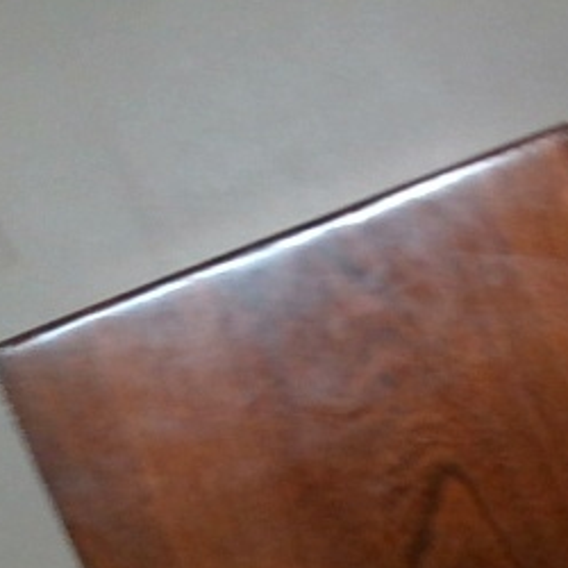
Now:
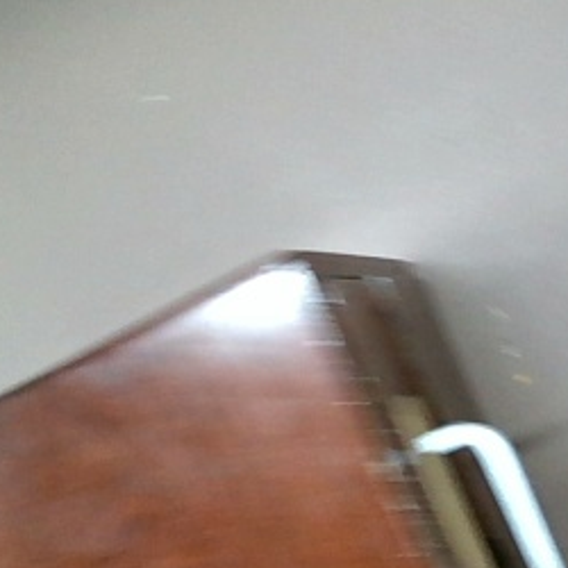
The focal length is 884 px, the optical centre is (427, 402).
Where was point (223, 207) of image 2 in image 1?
[323, 111]
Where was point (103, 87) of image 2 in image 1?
out of view
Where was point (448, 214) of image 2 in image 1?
hidden
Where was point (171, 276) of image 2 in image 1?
[262, 176]
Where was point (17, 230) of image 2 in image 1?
[88, 118]
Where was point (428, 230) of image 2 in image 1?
hidden
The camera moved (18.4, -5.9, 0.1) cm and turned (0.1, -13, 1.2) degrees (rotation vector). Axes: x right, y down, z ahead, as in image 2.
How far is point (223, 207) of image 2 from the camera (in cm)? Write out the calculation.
In image 1: (323, 111)
Lens distortion: small
With the camera's turn undone = (323, 111) rotated by (-0.1, 13, -1.2) degrees = (518, 113)
Parallax in x = 518 − 223 = 295 px
Pixels from centre = 518 − 427 = 91 px
Depth = (focal length × move right − pixels from centre × move ahead) / parallax = (884 × 18.4 − 91 × 0.1) / 295 = (16265.6 − 9.1) / 295 = 16256.5 / 295 = 55.1 cm
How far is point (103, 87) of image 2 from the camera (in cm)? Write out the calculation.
In image 1: out of view, so can't triangulate
Depth by eye ≈ 55.1 cm
